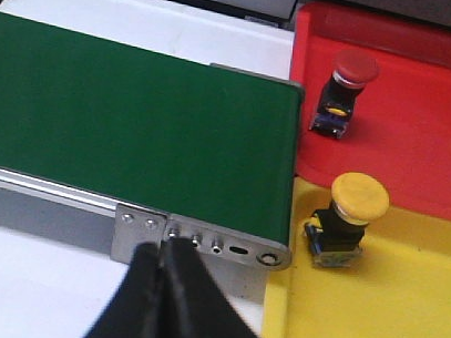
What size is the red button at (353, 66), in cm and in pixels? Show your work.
Physical size: about 3.5 cm
Edges: (335, 66), (377, 66)
Apparent size = 377 - 335 = 42 px
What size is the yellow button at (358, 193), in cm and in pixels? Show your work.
Physical size: about 3.4 cm
Edges: (349, 173), (371, 219)
Apparent size = sqrt((371 - 349)^2 + (219 - 173)^2) = 51 px
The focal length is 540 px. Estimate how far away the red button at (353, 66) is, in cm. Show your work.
Distance from the camera = focal length * physical size / apparent size = 540 * 3.5 / 42 = 45.0 cm
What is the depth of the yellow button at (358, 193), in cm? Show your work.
Distance from the camera = focal length * physical size / apparent size = 540 * 3.4 / 51 = 36.0 cm
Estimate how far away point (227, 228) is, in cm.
34.1
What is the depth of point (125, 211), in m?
0.348
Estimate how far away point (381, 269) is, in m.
0.412
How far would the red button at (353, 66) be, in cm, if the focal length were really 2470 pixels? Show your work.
Distance from the camera = focal length * physical size / apparent size = 2470 * 3.5 / 42 = 205.8 cm
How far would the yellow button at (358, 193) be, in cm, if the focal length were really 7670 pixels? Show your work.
Distance from the camera = focal length * physical size / apparent size = 7670 * 3.4 / 51 = 511.3 cm
